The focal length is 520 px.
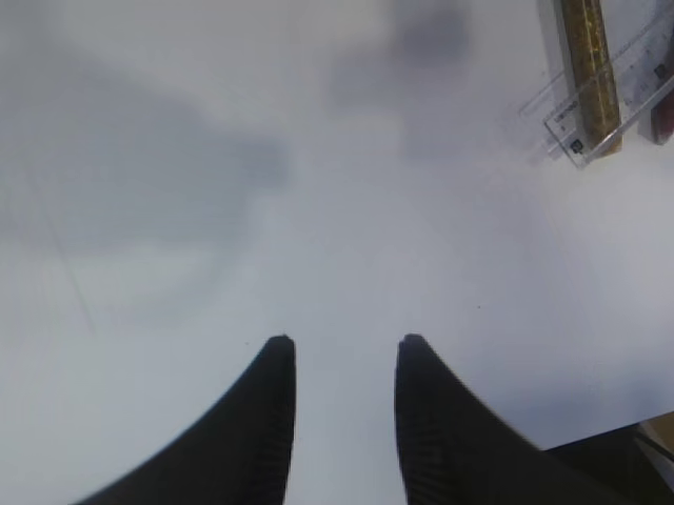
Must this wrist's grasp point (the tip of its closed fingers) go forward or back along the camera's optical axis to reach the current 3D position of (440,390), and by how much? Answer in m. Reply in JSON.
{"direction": "back", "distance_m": 0.029}

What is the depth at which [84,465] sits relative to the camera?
0.24 meters

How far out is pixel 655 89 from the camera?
0.24 metres

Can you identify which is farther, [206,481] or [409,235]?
[409,235]

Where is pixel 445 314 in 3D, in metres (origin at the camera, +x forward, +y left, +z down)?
(0.247, -0.052, 0.038)

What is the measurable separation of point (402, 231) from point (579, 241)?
0.284ft

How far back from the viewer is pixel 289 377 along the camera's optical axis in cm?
10.2

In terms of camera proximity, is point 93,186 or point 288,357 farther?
point 93,186

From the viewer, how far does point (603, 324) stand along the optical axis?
0.26m

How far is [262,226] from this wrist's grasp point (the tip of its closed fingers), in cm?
11.9

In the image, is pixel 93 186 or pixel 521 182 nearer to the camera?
pixel 93 186

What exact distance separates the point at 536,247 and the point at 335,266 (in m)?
0.10

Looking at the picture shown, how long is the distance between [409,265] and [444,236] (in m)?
0.02

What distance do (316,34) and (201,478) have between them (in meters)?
0.19

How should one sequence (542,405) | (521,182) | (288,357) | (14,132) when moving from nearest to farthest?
(288,357), (14,132), (521,182), (542,405)

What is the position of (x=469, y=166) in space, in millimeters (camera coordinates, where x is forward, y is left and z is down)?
(236, -60, -31)

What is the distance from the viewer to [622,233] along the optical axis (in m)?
0.25

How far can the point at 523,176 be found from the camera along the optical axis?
0.24 metres

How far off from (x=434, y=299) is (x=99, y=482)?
0.574 ft

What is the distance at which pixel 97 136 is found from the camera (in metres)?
0.21

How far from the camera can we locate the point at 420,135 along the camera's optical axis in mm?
231

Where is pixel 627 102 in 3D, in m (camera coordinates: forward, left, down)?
(0.239, -0.133, -0.061)

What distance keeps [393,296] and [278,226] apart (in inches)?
2.47

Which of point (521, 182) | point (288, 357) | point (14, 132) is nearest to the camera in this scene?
point (288, 357)

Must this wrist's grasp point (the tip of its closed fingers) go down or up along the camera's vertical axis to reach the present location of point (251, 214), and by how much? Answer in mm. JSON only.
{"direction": "up", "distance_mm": 41}

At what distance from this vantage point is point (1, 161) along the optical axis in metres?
0.21

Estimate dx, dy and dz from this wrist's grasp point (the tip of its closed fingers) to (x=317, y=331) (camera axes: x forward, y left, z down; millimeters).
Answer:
(119, 11, 13)
